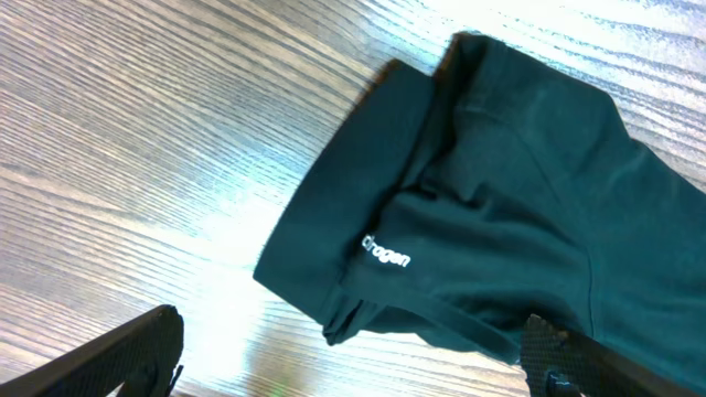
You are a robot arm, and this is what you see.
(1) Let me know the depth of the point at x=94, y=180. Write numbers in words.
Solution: twenty-four centimetres
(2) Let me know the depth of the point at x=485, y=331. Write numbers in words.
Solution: twenty-five centimetres
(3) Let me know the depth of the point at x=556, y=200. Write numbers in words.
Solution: twenty-one centimetres
